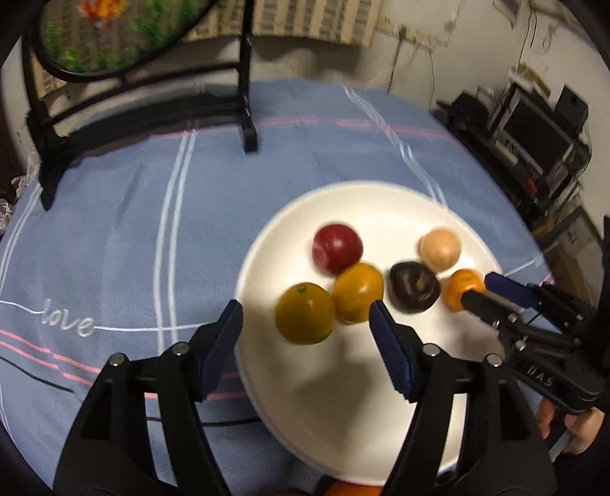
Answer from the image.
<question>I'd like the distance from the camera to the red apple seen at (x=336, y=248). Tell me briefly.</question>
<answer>6.4 in.</answer>
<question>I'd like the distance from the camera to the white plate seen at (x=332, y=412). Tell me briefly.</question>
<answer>4.9 in.</answer>
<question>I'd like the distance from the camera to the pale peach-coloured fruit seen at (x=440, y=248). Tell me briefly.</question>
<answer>7.4 in.</answer>
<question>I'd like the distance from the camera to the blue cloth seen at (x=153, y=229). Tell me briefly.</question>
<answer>7.4 in.</answer>
